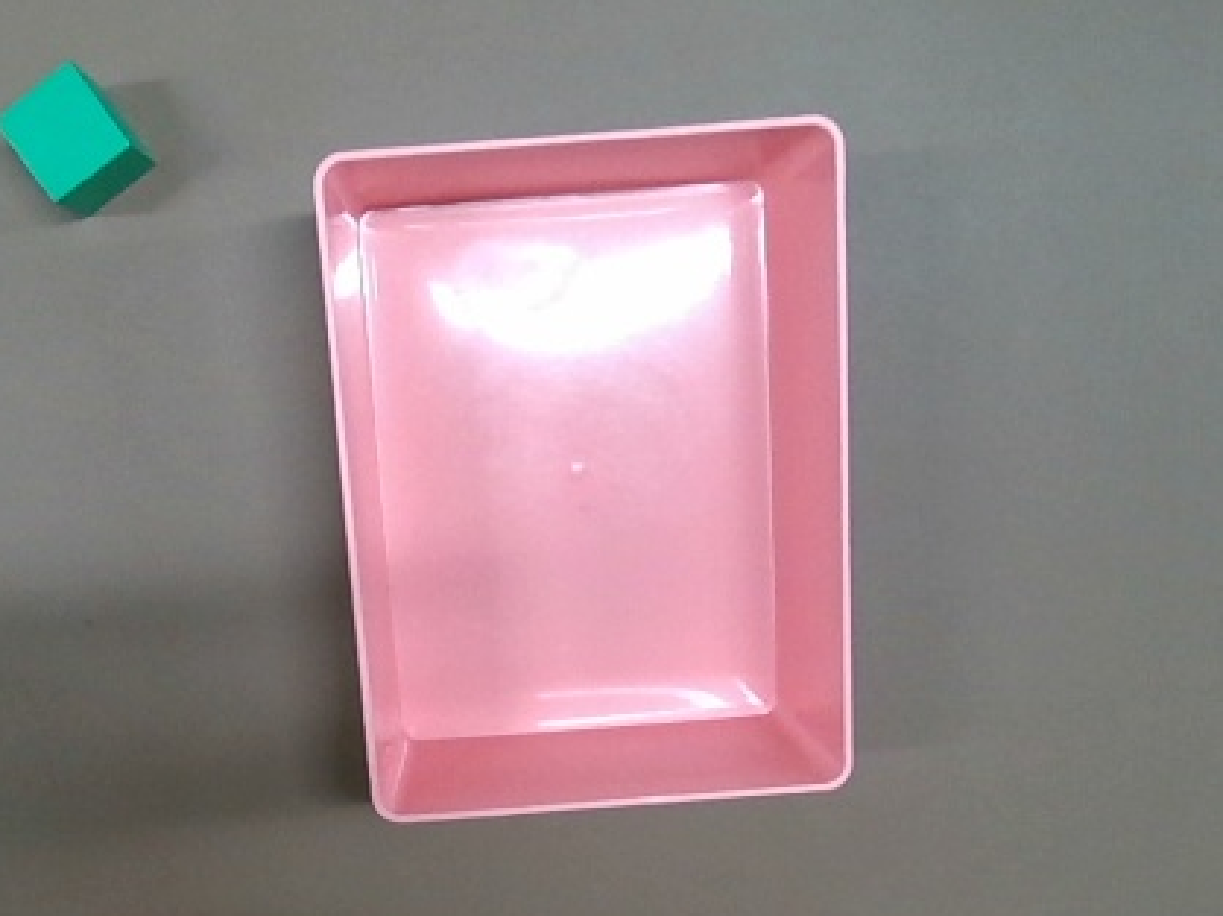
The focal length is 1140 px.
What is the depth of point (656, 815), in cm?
67.0
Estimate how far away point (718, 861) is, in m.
0.68
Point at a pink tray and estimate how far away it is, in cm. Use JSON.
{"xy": [589, 332], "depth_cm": 61.4}
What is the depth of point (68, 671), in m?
0.65
